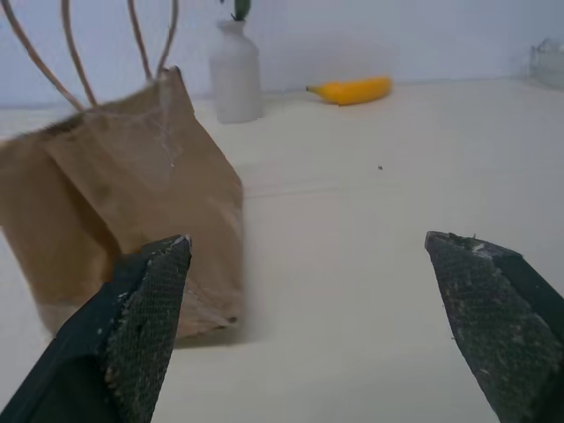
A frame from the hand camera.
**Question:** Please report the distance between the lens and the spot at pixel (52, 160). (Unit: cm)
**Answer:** Seen from the camera, the spot at pixel (52, 160) lies at a depth of 15.8 cm.

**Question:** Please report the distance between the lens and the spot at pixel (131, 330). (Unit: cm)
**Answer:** Seen from the camera, the spot at pixel (131, 330) lies at a depth of 6.5 cm.

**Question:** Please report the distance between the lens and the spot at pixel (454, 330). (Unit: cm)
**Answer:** Seen from the camera, the spot at pixel (454, 330) lies at a depth of 9.0 cm.

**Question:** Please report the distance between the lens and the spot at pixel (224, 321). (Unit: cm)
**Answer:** Seen from the camera, the spot at pixel (224, 321) lies at a depth of 19.8 cm.

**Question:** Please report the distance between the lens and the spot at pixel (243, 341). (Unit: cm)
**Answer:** Seen from the camera, the spot at pixel (243, 341) lies at a depth of 21.7 cm.

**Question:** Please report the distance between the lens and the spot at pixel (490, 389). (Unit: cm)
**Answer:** Seen from the camera, the spot at pixel (490, 389) lies at a depth of 7.5 cm.

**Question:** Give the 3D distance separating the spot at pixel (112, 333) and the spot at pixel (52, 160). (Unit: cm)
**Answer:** The direct distance between the spot at pixel (112, 333) and the spot at pixel (52, 160) works out to 13.1 cm.

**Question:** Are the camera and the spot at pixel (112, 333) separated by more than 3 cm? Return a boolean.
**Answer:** True

